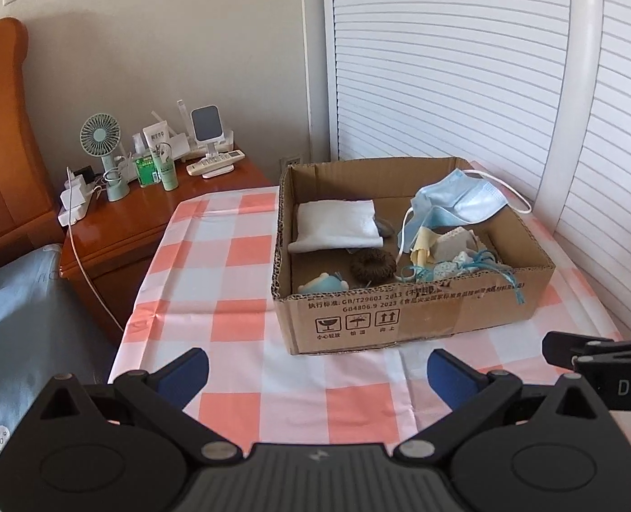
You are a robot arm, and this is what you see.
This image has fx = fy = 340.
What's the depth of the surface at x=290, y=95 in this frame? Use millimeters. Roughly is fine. 979 mm.
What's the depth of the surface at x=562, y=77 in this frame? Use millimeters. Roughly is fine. 326 mm.
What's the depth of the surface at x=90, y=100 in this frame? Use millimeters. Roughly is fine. 695 mm.
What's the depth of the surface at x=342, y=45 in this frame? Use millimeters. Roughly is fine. 835 mm.
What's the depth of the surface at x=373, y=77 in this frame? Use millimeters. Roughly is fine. 781 mm.
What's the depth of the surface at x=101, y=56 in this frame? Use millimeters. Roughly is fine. 641 mm.
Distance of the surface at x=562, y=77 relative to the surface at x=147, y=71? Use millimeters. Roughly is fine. 932 mm.
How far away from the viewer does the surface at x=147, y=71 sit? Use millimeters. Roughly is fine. 736 mm.
